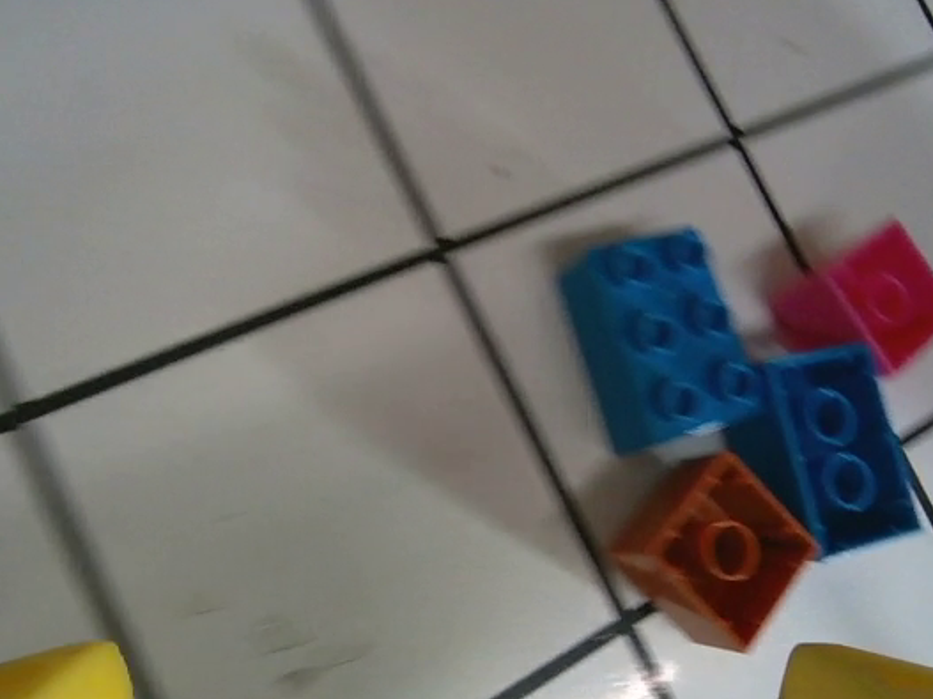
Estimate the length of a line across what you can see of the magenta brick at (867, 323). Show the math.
Real size ≈ 3.4 cm
Edges: (832, 255), (893, 372)
Size in the image = sqrt((893 - 832)^2 + (372 - 255)^2) = 132 px
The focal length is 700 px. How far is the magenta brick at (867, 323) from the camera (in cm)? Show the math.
Depth = focal length * real size / size in the image = 700 * 3.4 / 132 = 18.0 cm
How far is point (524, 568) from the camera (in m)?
0.163
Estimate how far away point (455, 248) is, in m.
0.173
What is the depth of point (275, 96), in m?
0.167
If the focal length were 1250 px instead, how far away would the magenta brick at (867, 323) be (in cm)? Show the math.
Depth = focal length * real size / size in the image = 1250 * 3.4 / 132 = 32.2 cm
